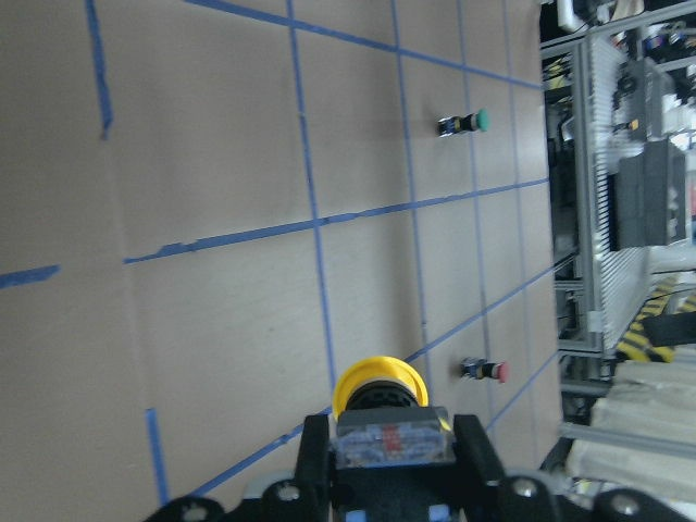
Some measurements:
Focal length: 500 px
Given 30 in, is pixel (125, 452) nearer the camera than that? Answer: yes
Could you estimate how far pixel (385, 454) is from the camera in inches? Round it. Answer in a sentence. Answer: The camera sees pixel (385, 454) at a depth of 5 in.
Does the camera see pixel (511, 87) from a shorter distance than pixel (232, 63)? Answer: no
depth of pixel (270, 98)
Answer in inches. Round it. Answer in a sentence. Answer: Pixel (270, 98) lies at roughly 23 in from the camera.
What's the depth of pixel (36, 140) in this frame in inches? Round it. Answer in a sentence. Answer: The camera sees pixel (36, 140) at a depth of 15 in.
So how far away from us is pixel (269, 369) in this picture in inches? Round it. Answer in a sentence. Answer: Pixel (269, 369) is at a depth of 22 in.
